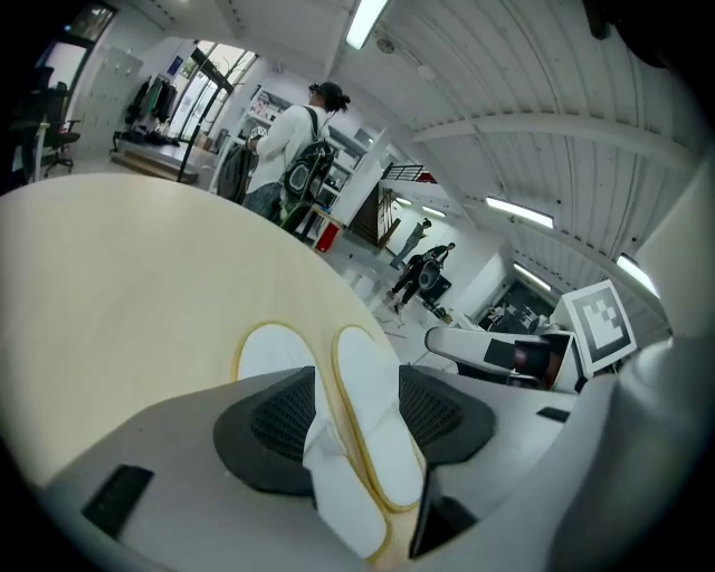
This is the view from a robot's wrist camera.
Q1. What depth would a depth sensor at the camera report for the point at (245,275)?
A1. About 26.4 cm from the camera.

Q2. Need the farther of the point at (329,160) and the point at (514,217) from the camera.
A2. The point at (514,217).

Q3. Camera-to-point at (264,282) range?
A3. About 28.4 cm from the camera.

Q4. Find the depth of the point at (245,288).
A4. Roughly 24.3 cm.

